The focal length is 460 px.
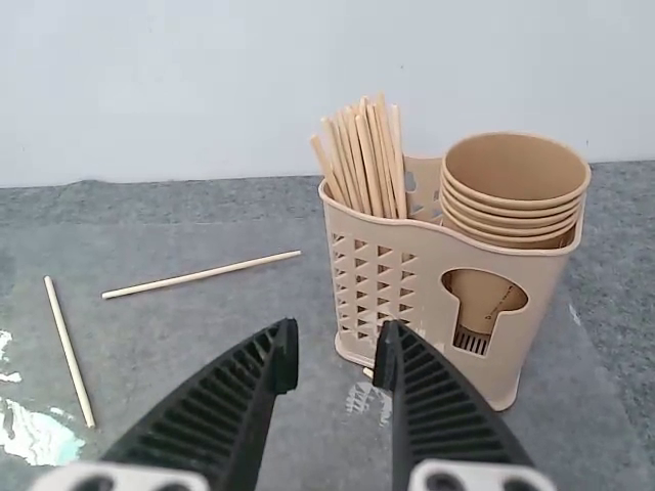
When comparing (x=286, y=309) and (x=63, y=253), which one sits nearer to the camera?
(x=286, y=309)

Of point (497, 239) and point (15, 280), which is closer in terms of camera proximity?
point (497, 239)

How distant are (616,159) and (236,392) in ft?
1.971

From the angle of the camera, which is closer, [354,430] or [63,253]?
[354,430]

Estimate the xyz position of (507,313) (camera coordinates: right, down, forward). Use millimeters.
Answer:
(98, 39, 269)

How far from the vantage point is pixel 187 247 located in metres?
0.484

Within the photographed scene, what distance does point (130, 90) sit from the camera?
50.6cm

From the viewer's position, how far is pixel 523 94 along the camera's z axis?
50.9 cm

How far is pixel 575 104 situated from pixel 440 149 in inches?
5.99

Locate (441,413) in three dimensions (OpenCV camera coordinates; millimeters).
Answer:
(21, 33, 92)

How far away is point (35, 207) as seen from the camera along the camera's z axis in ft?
1.809

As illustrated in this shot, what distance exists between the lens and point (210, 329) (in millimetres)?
402

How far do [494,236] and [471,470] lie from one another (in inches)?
7.02

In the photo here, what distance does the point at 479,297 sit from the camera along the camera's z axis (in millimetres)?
271

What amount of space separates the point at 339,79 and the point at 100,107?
268 millimetres

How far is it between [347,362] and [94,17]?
0.415m

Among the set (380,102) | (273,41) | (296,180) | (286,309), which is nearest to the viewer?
(380,102)

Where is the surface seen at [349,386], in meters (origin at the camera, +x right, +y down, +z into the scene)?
(0.009, 0.108, 0.356)

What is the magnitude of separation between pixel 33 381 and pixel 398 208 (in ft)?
1.059

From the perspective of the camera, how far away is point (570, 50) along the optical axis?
47.8 centimetres

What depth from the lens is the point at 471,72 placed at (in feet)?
1.617

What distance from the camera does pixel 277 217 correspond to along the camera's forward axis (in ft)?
1.683

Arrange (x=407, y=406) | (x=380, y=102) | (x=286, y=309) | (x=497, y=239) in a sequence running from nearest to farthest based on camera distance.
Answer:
(x=407, y=406) → (x=497, y=239) → (x=380, y=102) → (x=286, y=309)
